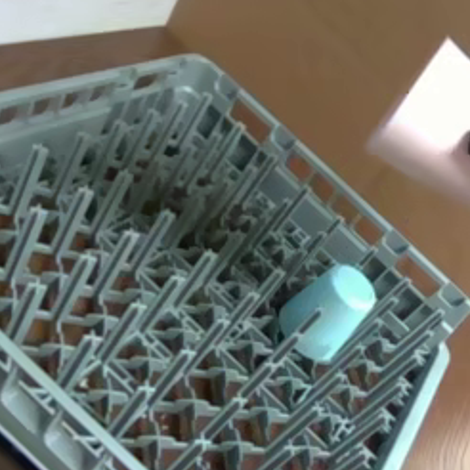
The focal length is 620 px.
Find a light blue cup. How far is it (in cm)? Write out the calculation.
Position in the image: (339, 295)
Opposite edges: (300, 340), (364, 275)
Size in pixels = √((364 − 300)² + (340 − 275)²) = 91 px
Real size ≈ 9.3 cm
Depth = focal length × real size ÷ size in pixels = 620 × 9.3 ÷ 91 = 63.4 cm
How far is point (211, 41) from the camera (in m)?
0.948
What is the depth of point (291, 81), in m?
0.919
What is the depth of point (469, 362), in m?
0.877
